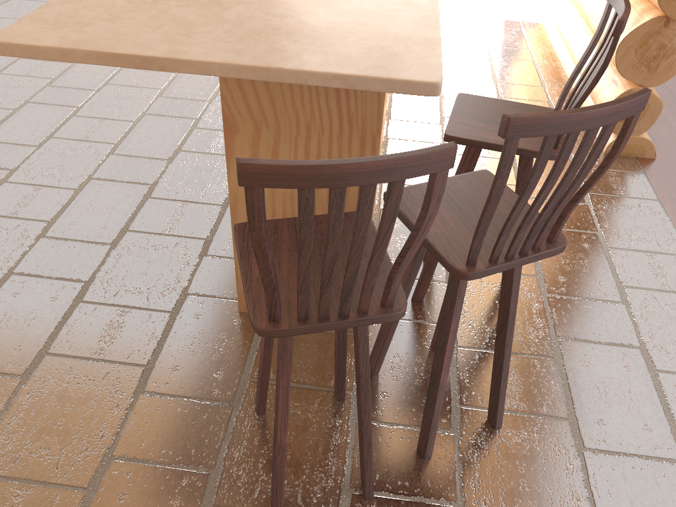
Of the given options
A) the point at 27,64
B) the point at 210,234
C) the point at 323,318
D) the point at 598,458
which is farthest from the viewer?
the point at 27,64

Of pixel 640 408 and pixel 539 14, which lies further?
pixel 539 14

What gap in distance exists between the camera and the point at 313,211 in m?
1.08

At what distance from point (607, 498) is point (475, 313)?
2.95 ft

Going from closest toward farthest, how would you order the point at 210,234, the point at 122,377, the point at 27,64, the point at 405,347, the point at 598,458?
the point at 598,458
the point at 122,377
the point at 405,347
the point at 210,234
the point at 27,64

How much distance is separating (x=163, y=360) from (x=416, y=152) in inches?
64.6

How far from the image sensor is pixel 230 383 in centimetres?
226

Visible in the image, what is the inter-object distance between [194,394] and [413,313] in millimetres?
998

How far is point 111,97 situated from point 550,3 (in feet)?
12.8

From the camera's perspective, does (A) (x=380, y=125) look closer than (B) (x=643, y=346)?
Yes

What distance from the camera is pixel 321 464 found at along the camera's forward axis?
202cm

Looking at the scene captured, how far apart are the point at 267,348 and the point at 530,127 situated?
1057 mm

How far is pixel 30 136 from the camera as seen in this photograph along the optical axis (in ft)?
11.9

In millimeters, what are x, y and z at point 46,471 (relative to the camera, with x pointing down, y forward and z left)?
(725, 1945, 969)

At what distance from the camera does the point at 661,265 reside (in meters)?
2.95

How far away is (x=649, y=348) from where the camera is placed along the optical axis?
98.8 inches

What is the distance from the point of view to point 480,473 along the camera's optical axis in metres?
2.02

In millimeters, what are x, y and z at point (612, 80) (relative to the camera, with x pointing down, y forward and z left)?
(-1101, 3732, -1749)

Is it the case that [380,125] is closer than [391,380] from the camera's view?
Yes

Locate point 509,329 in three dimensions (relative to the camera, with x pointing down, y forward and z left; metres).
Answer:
(0.25, 1.88, -0.55)

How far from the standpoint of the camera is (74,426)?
2081 mm

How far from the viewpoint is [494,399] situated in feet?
6.87

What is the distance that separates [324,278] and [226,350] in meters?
1.26
